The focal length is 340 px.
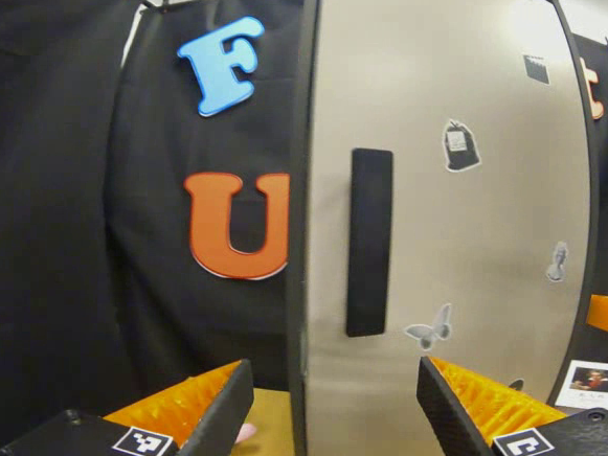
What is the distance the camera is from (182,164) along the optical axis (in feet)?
3.124

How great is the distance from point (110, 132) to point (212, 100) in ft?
1.101

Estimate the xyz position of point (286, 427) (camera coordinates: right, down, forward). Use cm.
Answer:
(-5.3, 48.2, 59.8)

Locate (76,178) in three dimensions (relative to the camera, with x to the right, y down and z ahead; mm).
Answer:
(-568, -131, 683)

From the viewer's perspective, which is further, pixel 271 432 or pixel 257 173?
pixel 257 173

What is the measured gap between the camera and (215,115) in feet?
3.077

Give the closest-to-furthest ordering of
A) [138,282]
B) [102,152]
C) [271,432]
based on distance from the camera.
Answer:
[271,432] → [102,152] → [138,282]

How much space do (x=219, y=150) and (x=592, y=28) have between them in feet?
5.754

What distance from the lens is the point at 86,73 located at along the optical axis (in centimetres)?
64.1

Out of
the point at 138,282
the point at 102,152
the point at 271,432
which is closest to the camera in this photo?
the point at 271,432

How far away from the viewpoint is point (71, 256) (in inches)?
26.59

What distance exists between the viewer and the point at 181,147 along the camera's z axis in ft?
3.110

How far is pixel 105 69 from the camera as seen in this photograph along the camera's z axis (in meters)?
0.696

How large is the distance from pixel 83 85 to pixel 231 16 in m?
0.575

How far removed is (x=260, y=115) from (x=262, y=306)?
25.16 inches

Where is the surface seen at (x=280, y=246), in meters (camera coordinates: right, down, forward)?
(-0.066, 0.059, 0.943)

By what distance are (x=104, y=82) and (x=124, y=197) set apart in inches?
14.46

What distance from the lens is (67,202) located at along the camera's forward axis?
66.2cm

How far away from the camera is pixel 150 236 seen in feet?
3.027

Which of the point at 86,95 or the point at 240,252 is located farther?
the point at 240,252

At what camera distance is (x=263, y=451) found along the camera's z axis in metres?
0.521

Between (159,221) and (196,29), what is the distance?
0.728 metres
